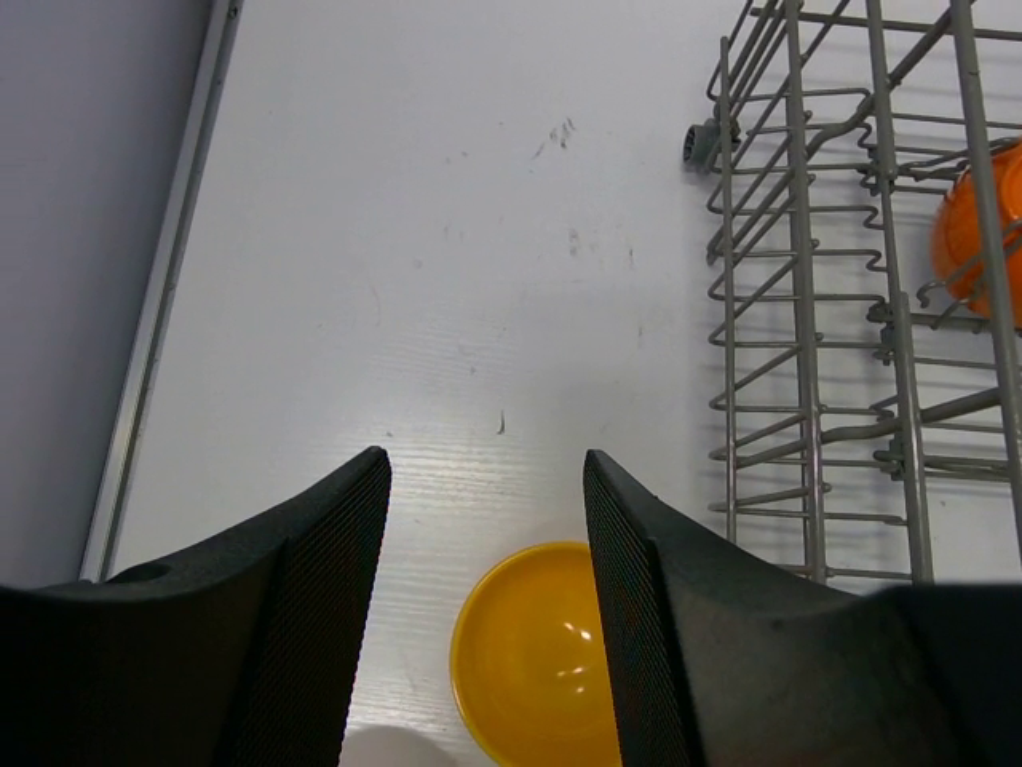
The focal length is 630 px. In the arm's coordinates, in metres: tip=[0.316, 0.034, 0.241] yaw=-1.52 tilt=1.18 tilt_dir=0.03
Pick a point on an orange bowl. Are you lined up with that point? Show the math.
Orange bowl: pixel (955, 232)
Spot straight below the gripper: (485, 530)
Offset right in the image ≈ 0.265 m
Offset up in the image ≈ 0.164 m
Image right, in the arm's axes = (cos(yaw), sin(yaw)) = (cos(-1.52), sin(-1.52)) = (0.051, -0.999)
Image up, in the arm's axes = (-sin(yaw), cos(yaw)) = (0.999, 0.051)
Move = offset right × image right + offset up × image up = 0.265 × (0.051, -0.999) + 0.164 × (0.999, 0.051) = (0.177, -0.256) m
Target = tip + move = (0.316, 0.034) + (0.177, -0.256) = (0.493, -0.222) m
Length of the move = √(0.177² + (-0.256)²) = 0.311 m
Lined up (within 0.02 m)? 0.311 ≥ 0.02, so no
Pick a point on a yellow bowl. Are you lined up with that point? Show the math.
Yellow bowl: pixel (530, 679)
Spot straight below the gripper: (485, 530)
Offset right in the image ≈ 0.026 m
Offset up in the image ≈ -0.080 m
Image right, in the arm's axes = (cos(yaw), sin(yaw)) = (cos(-1.52), sin(-1.52)) = (0.051, -0.999)
Image up, in the arm's axes = (-sin(yaw), cos(yaw)) = (0.999, 0.051)
Move = offset right × image right + offset up × image up = 0.026 × (0.051, -0.999) + (-0.080) × (0.999, 0.051) = (-0.079, -0.030) m
Target = tip + move = (0.316, 0.034) + (-0.079, -0.030) = (0.237, 0.004) m
Length of the move = √((-0.079)² + (-0.030)²) = 0.085 m
Lined up (within 0.02 m)? 0.085 ≥ 0.02, so no
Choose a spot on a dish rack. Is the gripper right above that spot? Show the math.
Dish rack: pixel (835, 168)
Spot straight below the gripper: (485, 530)
Offset right in the image ≈ 0.230 m
Offset up in the image ≈ 0.239 m
Image right, in the arm's axes = (cos(yaw), sin(yaw)) = (cos(-1.52), sin(-1.52)) = (0.051, -0.999)
Image up, in the arm's axes = (-sin(yaw), cos(yaw)) = (0.999, 0.051)
Move = offset right × image right + offset up × image up = 0.230 × (0.051, -0.999) + 0.239 × (0.999, 0.051) = (0.250, -0.218) m
Target = tip + move = (0.316, 0.034) + (0.250, -0.218) = (0.566, -0.184) m
Length of the move = √(0.250² + (-0.218)²) = 0.332 m
Lined up (within 0.02 m)? 0.332 ≥ 0.02, so no
